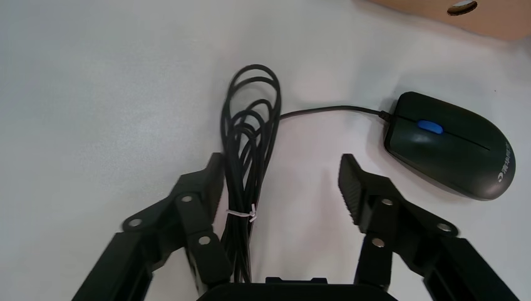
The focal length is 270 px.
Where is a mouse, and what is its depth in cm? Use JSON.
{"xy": [451, 143], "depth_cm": 19.0}
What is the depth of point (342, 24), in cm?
21.1
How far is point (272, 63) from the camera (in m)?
0.197
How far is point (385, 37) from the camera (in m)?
0.217
